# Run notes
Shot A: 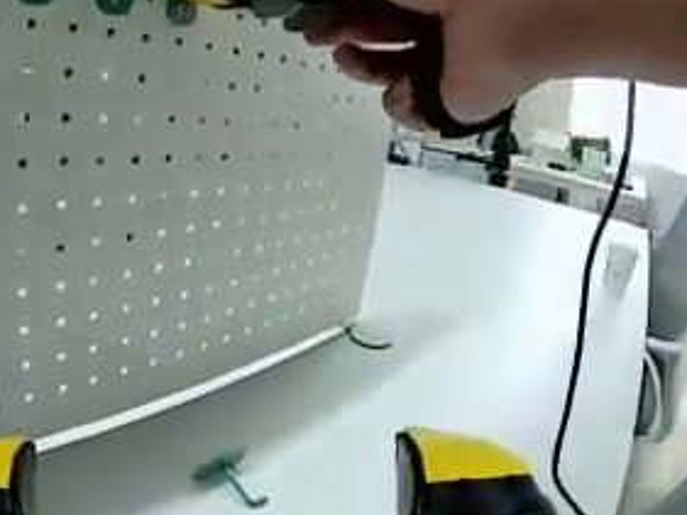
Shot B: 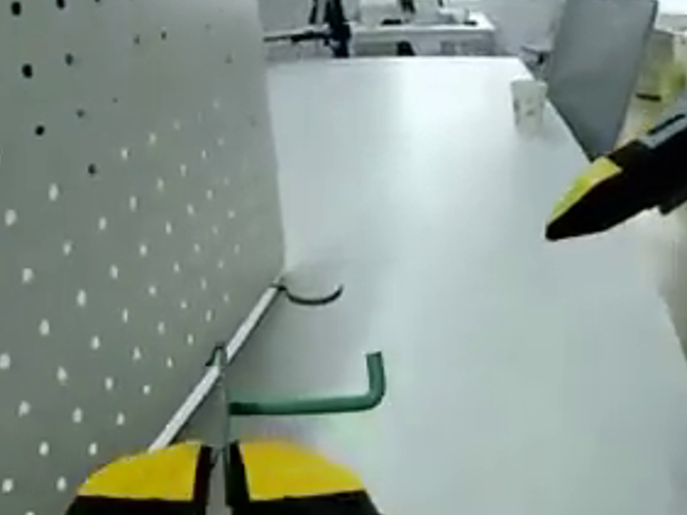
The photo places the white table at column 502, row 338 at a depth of 39 centimetres.
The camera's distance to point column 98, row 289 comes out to 22 centimetres.
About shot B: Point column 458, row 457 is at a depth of 29 centimetres.
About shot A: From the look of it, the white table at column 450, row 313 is 70 centimetres from the camera.
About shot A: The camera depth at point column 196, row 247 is 37 centimetres.
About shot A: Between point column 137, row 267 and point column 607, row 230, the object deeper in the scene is point column 607, row 230.
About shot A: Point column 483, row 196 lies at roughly 173 centimetres from the camera.
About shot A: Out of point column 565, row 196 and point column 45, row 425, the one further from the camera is point column 565, row 196.
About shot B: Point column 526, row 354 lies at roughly 37 centimetres from the camera.
